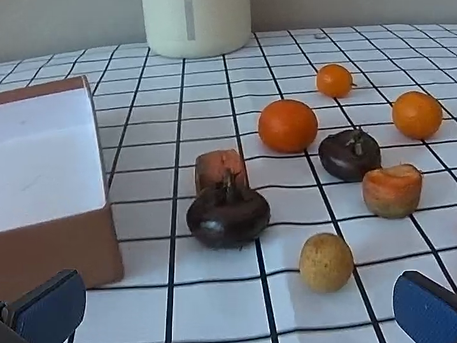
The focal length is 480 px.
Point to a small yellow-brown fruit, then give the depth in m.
(326, 261), 0.213m
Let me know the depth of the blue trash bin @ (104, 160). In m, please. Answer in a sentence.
I can't tell, because I don't see any blue trash bin.
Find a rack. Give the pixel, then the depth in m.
This photo doesn't show any rack.
